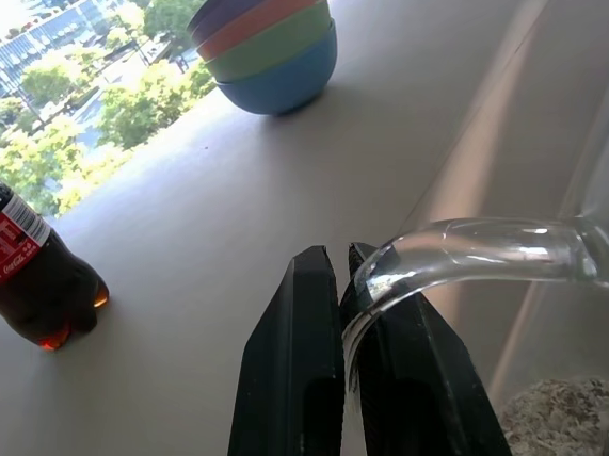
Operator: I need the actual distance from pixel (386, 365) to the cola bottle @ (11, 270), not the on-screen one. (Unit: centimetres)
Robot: Estimated: 24.6 cm.
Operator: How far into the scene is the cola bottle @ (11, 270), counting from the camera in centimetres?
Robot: 23.2 cm, roughly.
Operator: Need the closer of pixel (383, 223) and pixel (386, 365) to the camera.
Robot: The nearer one is pixel (386, 365).
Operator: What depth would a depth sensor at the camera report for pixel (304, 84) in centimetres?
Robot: 38.0 cm.
